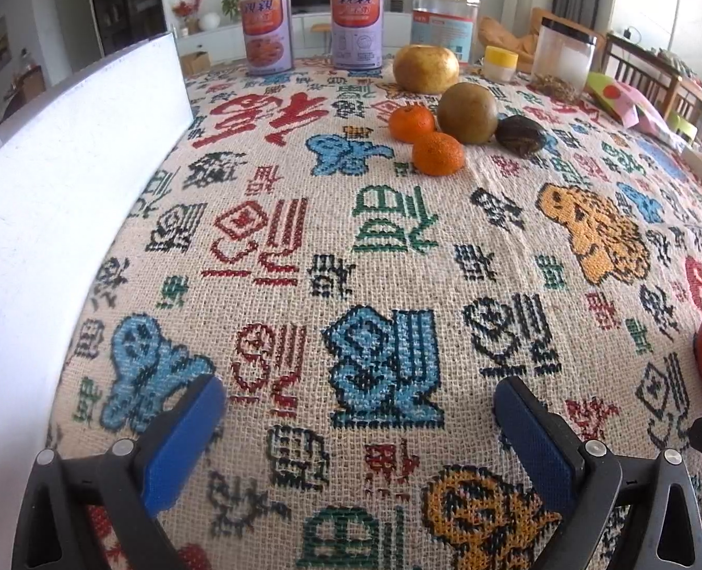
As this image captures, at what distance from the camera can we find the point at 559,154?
21.8cm

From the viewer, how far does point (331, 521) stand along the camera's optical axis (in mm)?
83

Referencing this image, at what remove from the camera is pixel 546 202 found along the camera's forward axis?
0.178 m

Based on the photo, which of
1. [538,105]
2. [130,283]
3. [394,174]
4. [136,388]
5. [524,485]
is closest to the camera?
[524,485]

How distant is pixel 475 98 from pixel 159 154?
0.243 meters

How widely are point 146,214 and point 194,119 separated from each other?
14.9 cm

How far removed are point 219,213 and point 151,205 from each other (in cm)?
6.0

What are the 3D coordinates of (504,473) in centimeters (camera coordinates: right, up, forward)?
(5.3, -6.6, 8.9)

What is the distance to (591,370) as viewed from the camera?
10.9 cm

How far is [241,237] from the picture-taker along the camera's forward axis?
15.9cm

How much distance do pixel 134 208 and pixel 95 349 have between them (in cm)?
10.7

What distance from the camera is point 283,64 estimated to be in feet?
1.093

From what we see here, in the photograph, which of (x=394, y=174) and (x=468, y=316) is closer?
(x=468, y=316)

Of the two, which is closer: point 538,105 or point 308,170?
point 308,170

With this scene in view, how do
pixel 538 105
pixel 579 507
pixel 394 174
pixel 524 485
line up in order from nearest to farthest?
1. pixel 579 507
2. pixel 524 485
3. pixel 394 174
4. pixel 538 105

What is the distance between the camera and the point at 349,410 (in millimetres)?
107

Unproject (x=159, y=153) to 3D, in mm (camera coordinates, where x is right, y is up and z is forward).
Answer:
(-153, 105, 210)

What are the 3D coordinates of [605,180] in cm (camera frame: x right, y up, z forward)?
(21.6, 9.0, 20.1)

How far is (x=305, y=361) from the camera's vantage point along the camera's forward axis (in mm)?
119

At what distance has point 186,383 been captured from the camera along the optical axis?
0.113 metres

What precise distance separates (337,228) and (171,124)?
7.58 inches

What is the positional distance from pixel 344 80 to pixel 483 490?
0.378 meters

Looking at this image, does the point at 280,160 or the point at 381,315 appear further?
the point at 280,160
